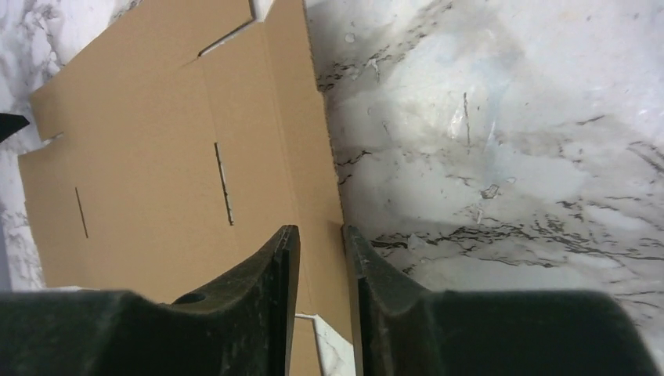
1. Pushing the slit seen at column 222, row 175 from its left side in the image, would it travel toward the edge or the middle of the photo?
the middle
2. Do you disagree or agree: the gripper isn't to the right of the slit seen at column 222, row 175 in the wrist camera image.
disagree
3. If we cropped this photo down to only its right half, would the part of the cardboard seen at column 160, row 111 still be in it?
no
